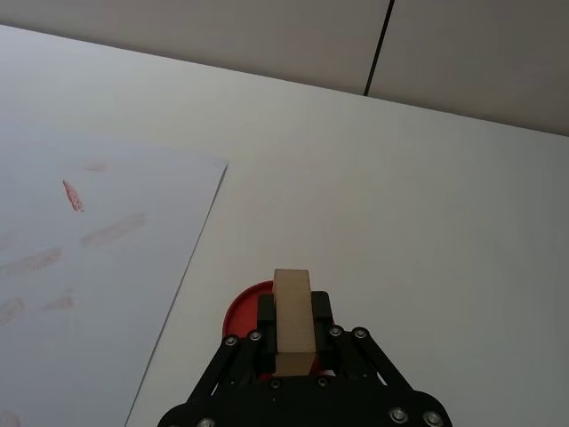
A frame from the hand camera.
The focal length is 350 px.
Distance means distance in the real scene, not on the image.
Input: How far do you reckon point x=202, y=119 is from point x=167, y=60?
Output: 12.7 centimeters
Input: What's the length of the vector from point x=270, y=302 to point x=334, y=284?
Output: 8.7 centimeters
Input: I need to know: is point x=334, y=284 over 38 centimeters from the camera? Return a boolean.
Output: False
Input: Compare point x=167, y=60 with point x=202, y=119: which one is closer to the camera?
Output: Point x=202, y=119
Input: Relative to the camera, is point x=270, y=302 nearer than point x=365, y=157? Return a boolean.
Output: True
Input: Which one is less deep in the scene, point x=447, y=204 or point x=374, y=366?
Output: Point x=374, y=366
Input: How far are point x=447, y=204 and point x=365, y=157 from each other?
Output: 8.3 centimeters
